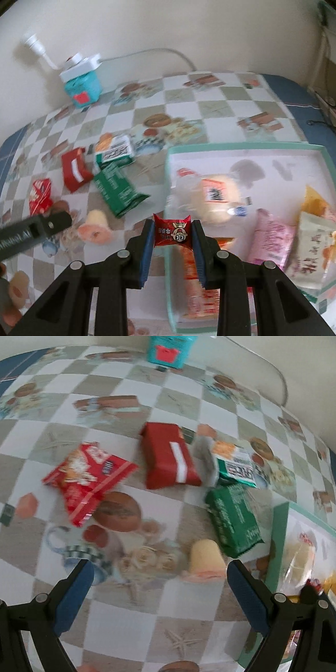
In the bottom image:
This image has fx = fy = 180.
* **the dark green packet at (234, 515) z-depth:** 0.174 m
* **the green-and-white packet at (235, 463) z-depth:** 0.194 m
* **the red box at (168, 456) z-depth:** 0.171 m
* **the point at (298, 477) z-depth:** 0.263 m
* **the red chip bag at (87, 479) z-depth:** 0.133 m
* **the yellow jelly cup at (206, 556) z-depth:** 0.152 m
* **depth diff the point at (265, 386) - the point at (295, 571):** 0.151 m
